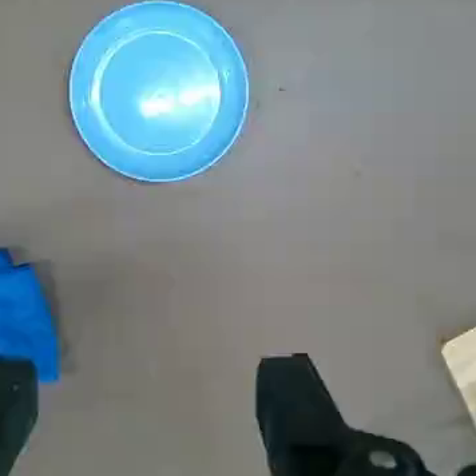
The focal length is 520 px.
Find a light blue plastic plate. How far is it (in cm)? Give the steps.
Pixel: (159, 74)
Edge pixels: (159, 2), (159, 181)
Apparent size = 181 - 2 = 179 px
Physical size ≈ 19.7 cm
Distance from the camera = focal length * physical size / apparent size = 520 * 19.7 / 179 = 57.2 cm
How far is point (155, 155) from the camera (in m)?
0.59
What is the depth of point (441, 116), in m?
0.61
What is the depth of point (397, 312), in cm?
63.8
